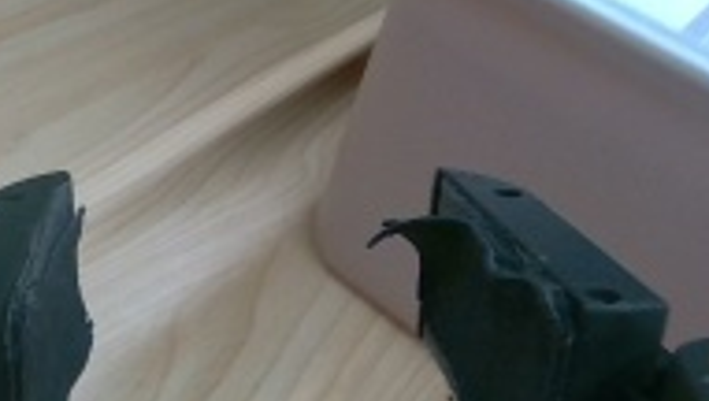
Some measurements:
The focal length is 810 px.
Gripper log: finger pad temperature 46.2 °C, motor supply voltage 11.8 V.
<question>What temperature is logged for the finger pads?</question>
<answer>46.2 °C</answer>
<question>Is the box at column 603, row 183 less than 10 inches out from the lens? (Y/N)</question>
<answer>Y.</answer>
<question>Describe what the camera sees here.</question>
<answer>Two dark gripper fingers with ragged, torn-looking edges reach into the view. Behind the right one is a pinkish-brown container with a rounded corner and a pale rim, resting on a light wood-grain surface. A pale strip runs diagonally across the surface to the left of the container, and something white and bluish shows at the top right.</answer>
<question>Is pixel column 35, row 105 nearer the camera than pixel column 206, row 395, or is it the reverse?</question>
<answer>pixel column 206, row 395</answer>
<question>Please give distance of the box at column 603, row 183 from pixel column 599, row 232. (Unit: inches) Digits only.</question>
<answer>0.6</answer>
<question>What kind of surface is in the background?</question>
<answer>It is a light surface with a wood grain.</answer>
